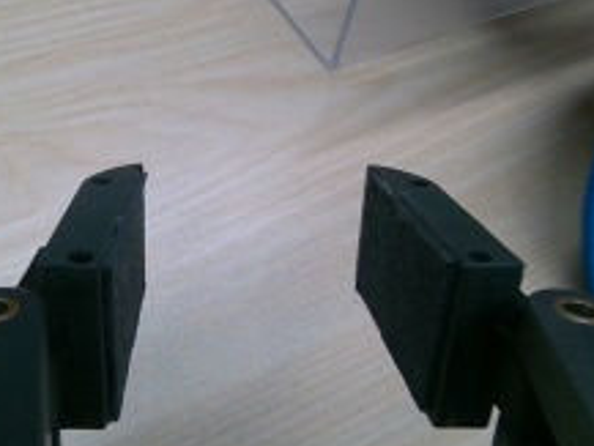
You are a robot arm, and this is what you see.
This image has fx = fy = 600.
Q: If you measured from the camera, would the surface at (338, 264) or the surface at (453, 116) be closer?
A: The surface at (338, 264).
Q: Find out if the surface at (518, 165) is farther than 0.14 m from the camera
Write 1 for yes and 0 for no.
A: 1
Q: is the surface at (198, 420) behind the surface at (182, 88) depth-wise
Write 1 for yes and 0 for no.
A: 0
Q: i need the depth for the surface at (78, 340)
Use meters.
A: About 0.076 m.
Q: How far would I have to move to get from the surface at (78, 340) to the surface at (182, 88) in a straight line in meters?
A: About 0.133 m.
Q: How far does the surface at (340, 56) lie from the point of view of this shot in meters?
A: About 0.208 m.
Q: How far off is the surface at (198, 420) from the surface at (340, 56) in meters?
A: About 0.131 m.
